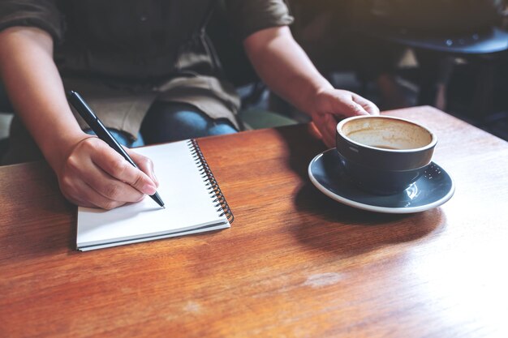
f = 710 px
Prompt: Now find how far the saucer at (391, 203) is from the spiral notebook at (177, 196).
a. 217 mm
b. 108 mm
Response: a.

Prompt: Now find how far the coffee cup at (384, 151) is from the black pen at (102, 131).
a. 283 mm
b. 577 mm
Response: a.

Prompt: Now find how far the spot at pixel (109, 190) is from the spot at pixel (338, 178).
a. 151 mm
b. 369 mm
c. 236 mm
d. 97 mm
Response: c.

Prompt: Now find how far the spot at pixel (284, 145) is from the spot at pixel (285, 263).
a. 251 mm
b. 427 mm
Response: a.

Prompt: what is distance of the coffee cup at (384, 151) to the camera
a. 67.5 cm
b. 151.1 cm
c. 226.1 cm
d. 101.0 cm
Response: a.

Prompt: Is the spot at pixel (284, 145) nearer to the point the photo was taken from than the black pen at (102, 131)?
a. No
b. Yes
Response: a.

